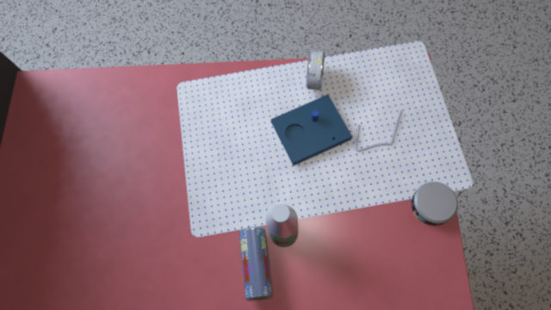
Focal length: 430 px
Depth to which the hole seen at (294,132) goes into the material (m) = 0.008
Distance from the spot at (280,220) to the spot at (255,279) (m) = 0.159
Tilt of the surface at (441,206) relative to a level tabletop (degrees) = 0
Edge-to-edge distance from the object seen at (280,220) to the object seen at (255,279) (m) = 0.007
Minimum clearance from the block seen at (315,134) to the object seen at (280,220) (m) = 0.116
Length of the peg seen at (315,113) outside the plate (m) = 0.028
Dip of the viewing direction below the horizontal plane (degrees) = 69
